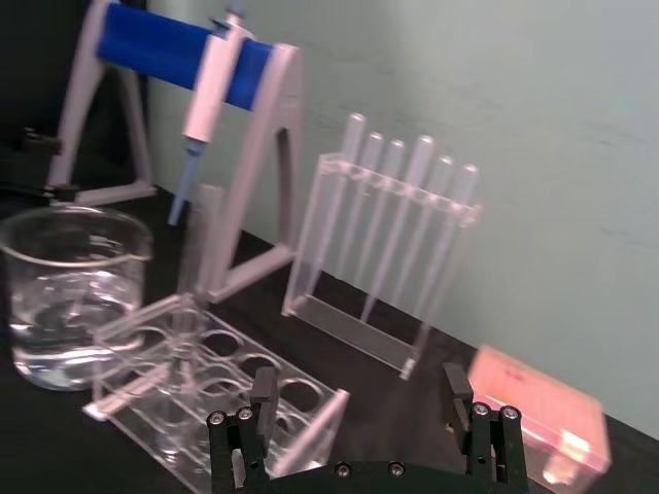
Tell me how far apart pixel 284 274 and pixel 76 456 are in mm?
323

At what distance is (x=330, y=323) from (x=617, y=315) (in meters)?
0.536

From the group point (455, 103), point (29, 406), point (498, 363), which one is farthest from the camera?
point (455, 103)

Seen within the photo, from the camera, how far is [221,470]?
11.7cm

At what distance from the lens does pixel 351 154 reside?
40.0 centimetres

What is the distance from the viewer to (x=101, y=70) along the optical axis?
515 millimetres

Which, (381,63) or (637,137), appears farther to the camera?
(381,63)

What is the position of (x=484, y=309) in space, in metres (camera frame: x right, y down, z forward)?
(0.308, 0.121, 0.800)

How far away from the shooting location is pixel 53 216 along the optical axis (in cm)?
31.3

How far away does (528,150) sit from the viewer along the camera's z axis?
67.6 centimetres

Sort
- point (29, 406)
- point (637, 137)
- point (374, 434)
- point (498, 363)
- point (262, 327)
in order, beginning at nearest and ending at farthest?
point (29, 406), point (374, 434), point (498, 363), point (262, 327), point (637, 137)

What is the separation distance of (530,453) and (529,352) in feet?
1.638

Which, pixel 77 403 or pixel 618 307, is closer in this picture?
pixel 77 403

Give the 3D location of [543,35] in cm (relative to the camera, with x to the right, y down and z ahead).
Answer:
(33.2, -32.9, 62.1)

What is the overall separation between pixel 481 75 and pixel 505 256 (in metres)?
0.322

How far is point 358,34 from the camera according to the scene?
0.758m

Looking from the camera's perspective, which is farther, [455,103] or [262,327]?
[455,103]

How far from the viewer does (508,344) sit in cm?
79.7

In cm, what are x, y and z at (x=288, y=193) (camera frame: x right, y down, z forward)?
(-5.0, -6.8, 51.4)

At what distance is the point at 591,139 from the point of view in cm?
62.8

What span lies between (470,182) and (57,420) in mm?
369

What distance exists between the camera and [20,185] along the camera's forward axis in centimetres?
38.6

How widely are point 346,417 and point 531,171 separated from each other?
541 mm
